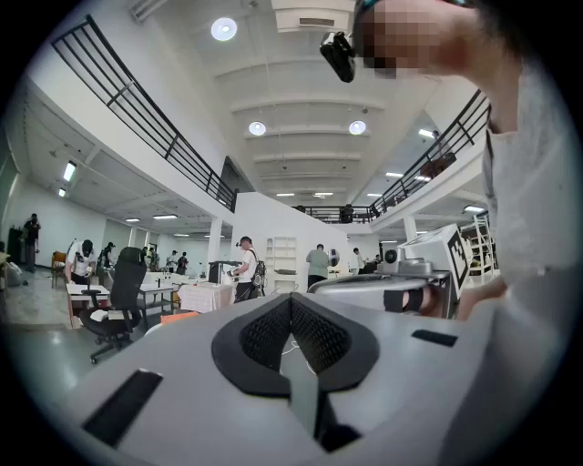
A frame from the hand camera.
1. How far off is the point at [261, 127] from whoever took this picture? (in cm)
344.4 cm.
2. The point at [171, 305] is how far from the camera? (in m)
1.964 m.
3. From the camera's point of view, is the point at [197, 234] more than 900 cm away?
No.
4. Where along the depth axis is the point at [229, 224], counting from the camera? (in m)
4.298 m.
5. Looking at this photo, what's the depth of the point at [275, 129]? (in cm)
454.3 cm.
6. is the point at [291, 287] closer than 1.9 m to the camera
No.
